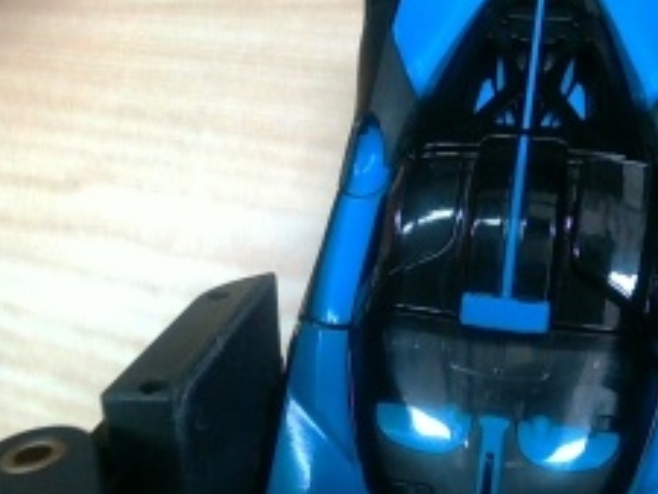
| the toy car at (524, 232) to the spot at (609, 437) dist | 1.1 inches |
| depth at the spot at (293, 477) | 3.2 inches |
| the toy car at (524, 232) camera distance | 3.2 inches |
| the spot at (279, 42) z-depth | 9.0 inches |
| farthest of the spot at (112, 226) and the spot at (609, 437) | the spot at (112, 226) |
